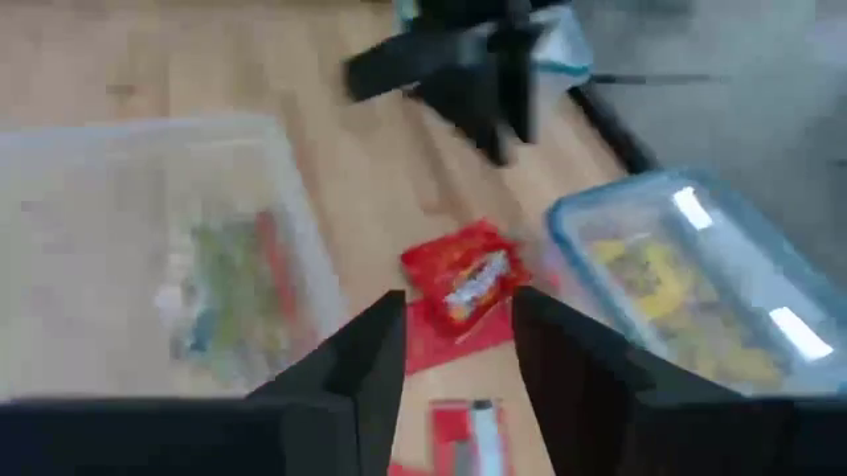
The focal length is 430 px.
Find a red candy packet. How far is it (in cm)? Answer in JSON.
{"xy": [466, 271], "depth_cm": 30.4}
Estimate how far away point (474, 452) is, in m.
0.24
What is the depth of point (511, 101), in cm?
26.9
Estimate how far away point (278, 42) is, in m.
0.43
